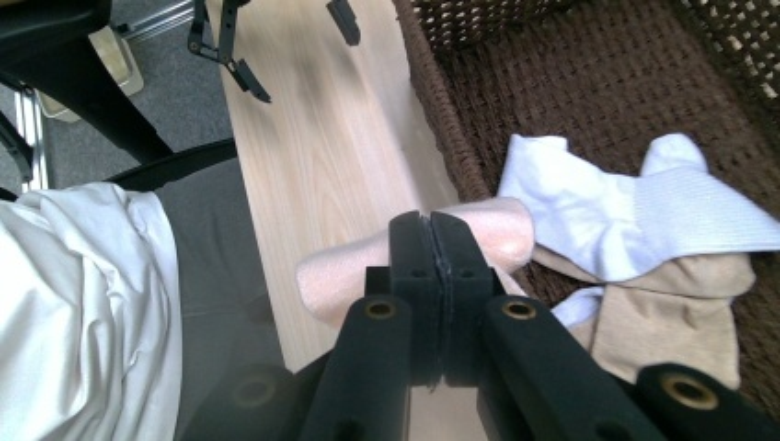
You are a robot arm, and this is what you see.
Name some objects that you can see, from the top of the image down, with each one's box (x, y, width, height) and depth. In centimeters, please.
- brown wicker basket: [394, 0, 386, 421]; 34.3 cm
- black chair: [0, 0, 173, 164]; 37.8 cm
- white cloth: [499, 134, 281, 147]; 29.2 cm
- white cloth: [0, 184, 182, 255]; 32.1 cm
- beige sock: [533, 246, 221, 142]; 26.9 cm

